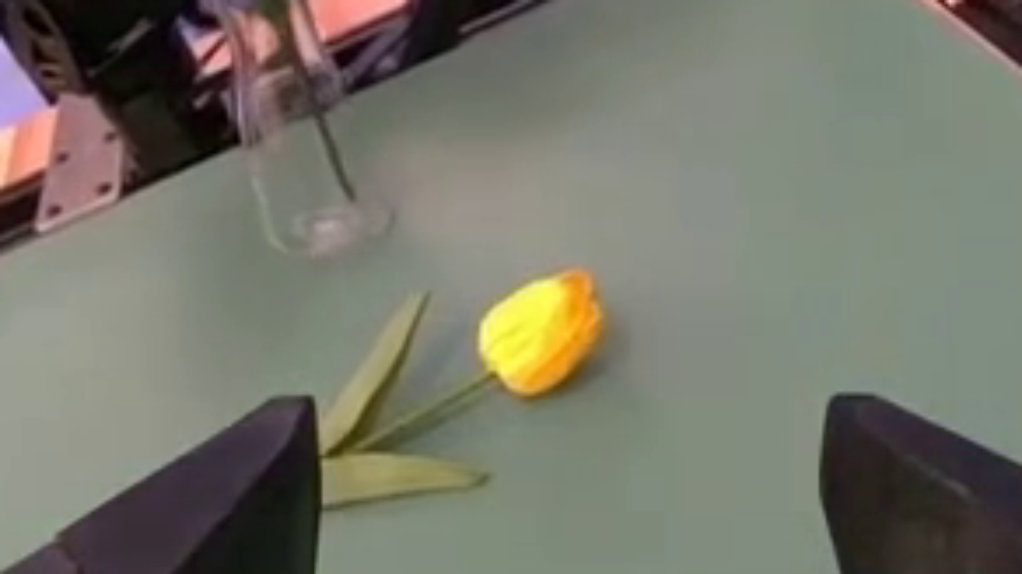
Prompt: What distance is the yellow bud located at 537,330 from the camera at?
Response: approx. 39.5 cm

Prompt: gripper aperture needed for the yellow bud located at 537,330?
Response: approx. 4.8 cm

